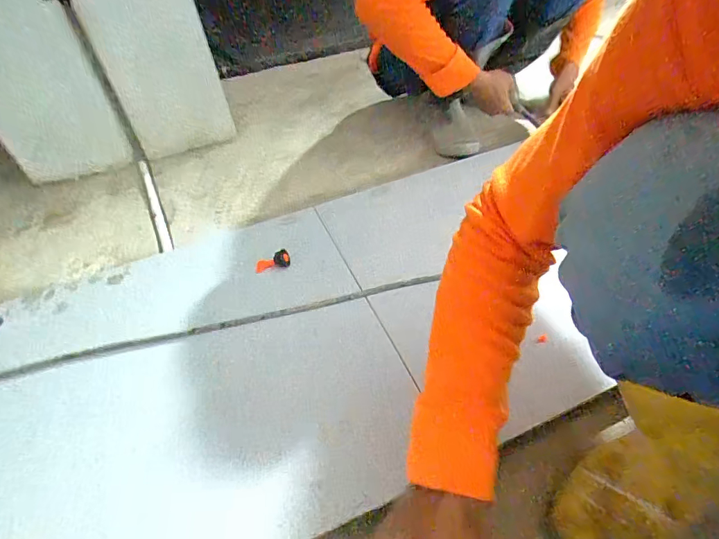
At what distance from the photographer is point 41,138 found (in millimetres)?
1103

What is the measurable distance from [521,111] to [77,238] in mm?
1206

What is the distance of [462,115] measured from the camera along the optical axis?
38.34 inches

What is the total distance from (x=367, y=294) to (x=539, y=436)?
0.339 m

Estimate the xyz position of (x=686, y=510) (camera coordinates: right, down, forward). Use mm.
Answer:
(335, 246, 417)

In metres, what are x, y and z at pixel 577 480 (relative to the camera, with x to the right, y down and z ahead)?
(0.248, 0.240, 0.468)

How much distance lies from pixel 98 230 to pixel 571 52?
1309mm

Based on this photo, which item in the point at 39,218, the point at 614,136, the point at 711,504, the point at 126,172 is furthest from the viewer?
the point at 126,172

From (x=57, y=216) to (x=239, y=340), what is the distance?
0.745 metres

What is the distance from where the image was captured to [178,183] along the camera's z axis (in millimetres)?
1181

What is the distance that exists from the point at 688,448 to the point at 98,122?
1.327m

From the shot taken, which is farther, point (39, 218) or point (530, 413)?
point (39, 218)

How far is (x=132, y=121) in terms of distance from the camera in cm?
109.9

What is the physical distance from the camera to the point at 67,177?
119.9cm

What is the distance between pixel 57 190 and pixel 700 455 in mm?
1389

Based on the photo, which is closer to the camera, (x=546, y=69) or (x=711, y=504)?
(x=711, y=504)

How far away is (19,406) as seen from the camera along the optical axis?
631mm

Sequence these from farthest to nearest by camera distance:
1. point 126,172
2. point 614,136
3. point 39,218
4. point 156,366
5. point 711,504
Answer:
point 126,172 → point 39,218 → point 156,366 → point 711,504 → point 614,136

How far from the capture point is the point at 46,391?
64.2 centimetres

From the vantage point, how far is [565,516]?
0.456 meters

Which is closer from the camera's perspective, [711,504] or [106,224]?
[711,504]

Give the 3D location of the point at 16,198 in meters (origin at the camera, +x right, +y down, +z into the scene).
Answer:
(-0.824, -0.171, 1.052)

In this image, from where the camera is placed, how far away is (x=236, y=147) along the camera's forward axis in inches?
47.90
